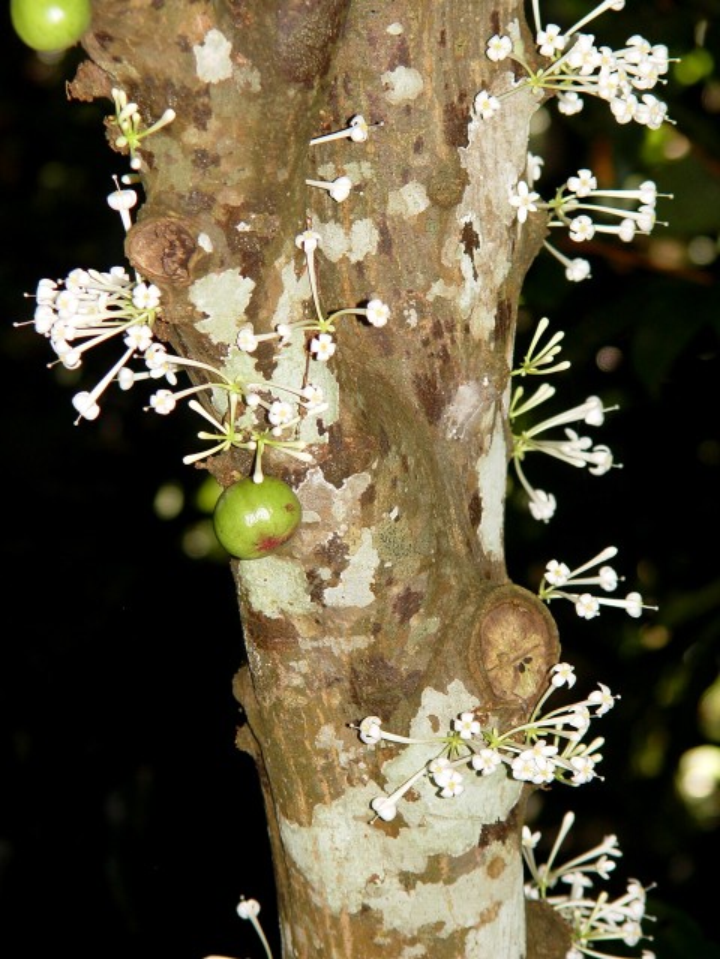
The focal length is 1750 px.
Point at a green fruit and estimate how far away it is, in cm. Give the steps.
Position in the image: (255, 517)
Endpoints: (218, 537), (296, 496)
Size in pixels = √((296 - 218)² + (537 - 496)²) = 88 px
Physical size ≈ 1.5 cm
Depth = focal length · physical size / size in pixels = 1750 · 1.5 / 88 = 29.8 cm
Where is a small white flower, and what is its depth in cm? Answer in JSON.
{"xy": [348, 132], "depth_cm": 29.3}
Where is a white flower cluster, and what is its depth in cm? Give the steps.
Position in the image: (506, 749)
Endpoints: (371, 803), (611, 708)
Size in pixels = √((611 - 371)² + (803 - 708)²) = 258 px
Physical size ≈ 4.7 cm
Depth = focal length · physical size / size in pixels = 1750 · 4.7 / 258 = 31.9 cm
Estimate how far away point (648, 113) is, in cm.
32.3
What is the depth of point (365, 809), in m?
0.32
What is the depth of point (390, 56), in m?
0.30
